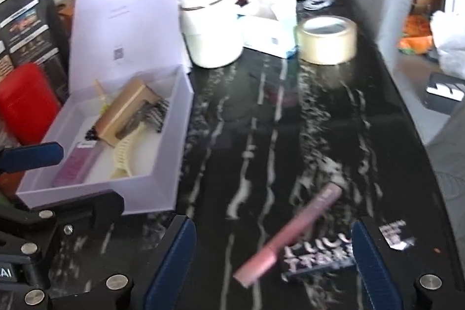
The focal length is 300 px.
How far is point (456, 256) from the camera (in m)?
0.229
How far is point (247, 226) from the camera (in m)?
0.291
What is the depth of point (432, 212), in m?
0.268
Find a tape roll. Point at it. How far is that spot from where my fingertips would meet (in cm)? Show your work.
Where the fingertips would meet: at (276, 223), depth: about 12.9 cm
Tape roll: at (328, 38), depth: about 45.6 cm
Ahead = object depth - fingertip depth = 45.6 - 12.9 = 32.7 cm
Right of the fingertips: about 8.4 cm
Down from the fingertips: about -19.7 cm
Straight-line distance = sqrt(ahead^2 + right^2 + down^2) = sqrt(32.7^2 + 8.4^2 + (-19.7)^2) = 39.1 cm
